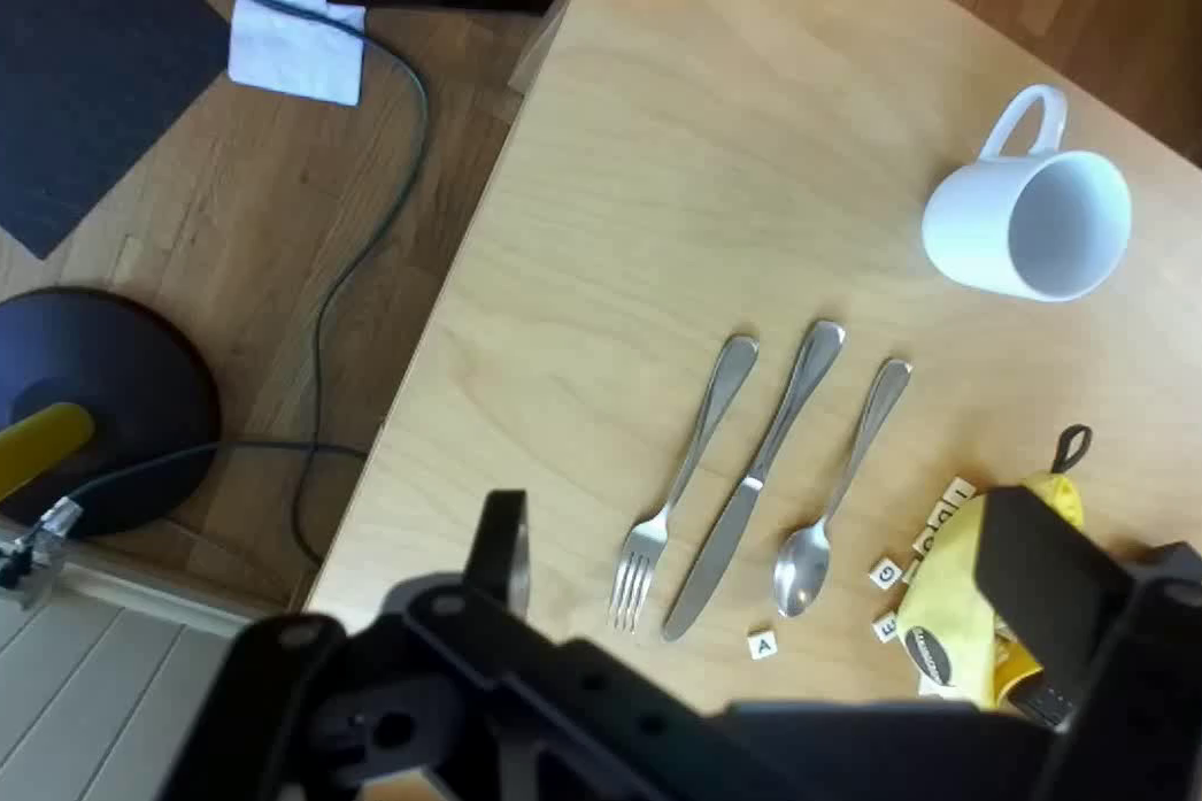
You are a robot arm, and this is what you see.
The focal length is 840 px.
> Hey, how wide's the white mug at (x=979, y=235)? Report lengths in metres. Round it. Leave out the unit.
0.11
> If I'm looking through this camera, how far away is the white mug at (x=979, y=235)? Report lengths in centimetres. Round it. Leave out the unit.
50
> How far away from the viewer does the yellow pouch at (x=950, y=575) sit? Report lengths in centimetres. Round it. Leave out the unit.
60
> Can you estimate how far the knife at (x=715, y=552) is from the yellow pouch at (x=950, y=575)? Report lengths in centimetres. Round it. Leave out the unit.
17
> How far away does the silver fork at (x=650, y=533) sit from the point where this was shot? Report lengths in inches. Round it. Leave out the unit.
23
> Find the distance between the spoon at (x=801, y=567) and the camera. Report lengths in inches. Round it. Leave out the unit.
23
